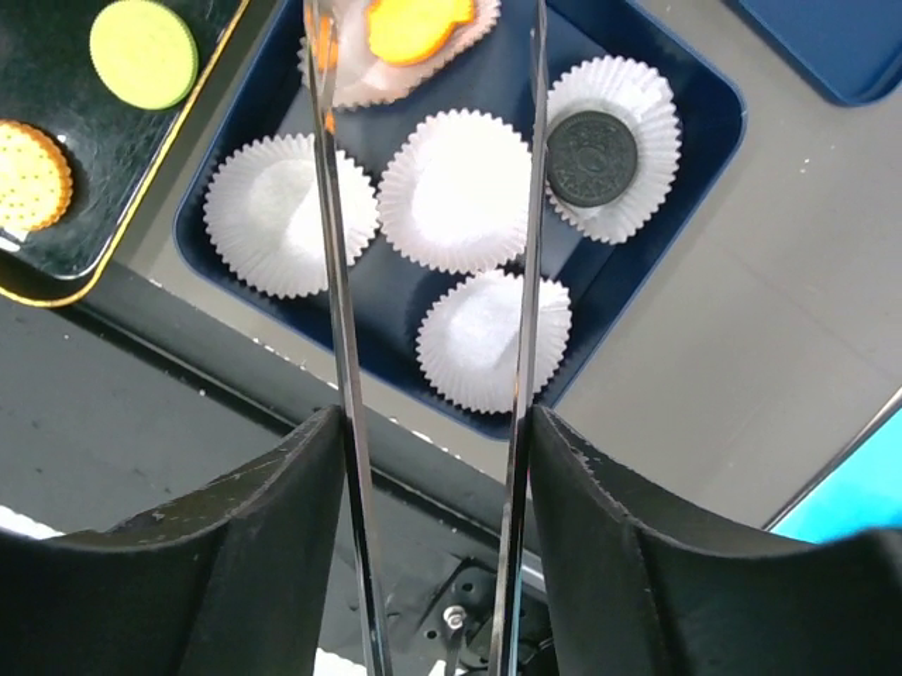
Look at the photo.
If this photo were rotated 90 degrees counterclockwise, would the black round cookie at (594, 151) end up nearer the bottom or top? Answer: Top
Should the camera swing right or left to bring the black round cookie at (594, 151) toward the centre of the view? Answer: Right
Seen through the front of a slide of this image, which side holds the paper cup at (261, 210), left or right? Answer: Left
